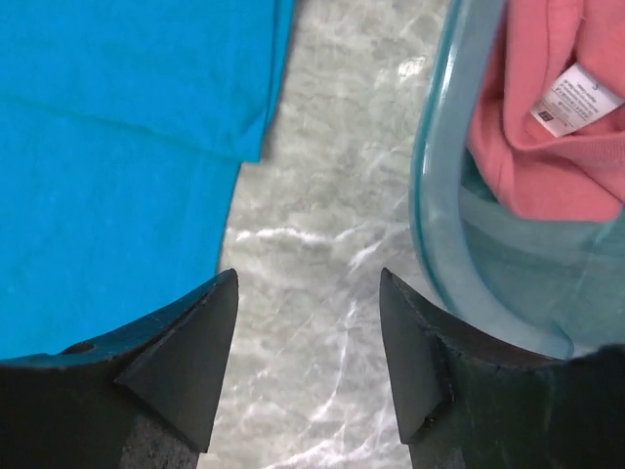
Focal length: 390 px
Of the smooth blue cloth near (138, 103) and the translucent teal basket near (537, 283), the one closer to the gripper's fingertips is the smooth blue cloth.
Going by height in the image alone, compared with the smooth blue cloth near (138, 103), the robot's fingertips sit lower.
